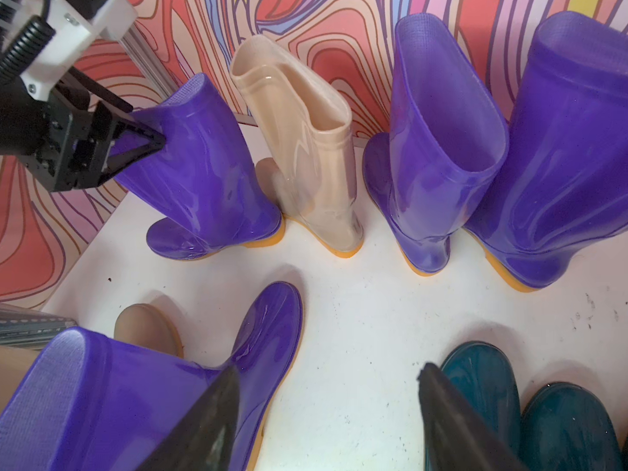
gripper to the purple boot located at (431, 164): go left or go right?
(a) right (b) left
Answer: a
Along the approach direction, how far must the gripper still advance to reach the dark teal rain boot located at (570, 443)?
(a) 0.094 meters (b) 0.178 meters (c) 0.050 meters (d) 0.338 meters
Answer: a
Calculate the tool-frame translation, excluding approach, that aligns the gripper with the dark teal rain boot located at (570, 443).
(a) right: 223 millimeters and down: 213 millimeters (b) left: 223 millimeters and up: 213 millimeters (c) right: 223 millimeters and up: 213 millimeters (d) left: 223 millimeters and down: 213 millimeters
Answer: a
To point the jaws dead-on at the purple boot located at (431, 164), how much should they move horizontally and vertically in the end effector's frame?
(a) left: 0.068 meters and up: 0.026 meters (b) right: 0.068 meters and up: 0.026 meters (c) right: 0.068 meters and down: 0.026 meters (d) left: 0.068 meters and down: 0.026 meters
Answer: b
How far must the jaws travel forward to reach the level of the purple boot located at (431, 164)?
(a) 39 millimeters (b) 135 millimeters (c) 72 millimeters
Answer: b
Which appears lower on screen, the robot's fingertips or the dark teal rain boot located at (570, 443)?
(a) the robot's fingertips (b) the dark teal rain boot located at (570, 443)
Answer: b
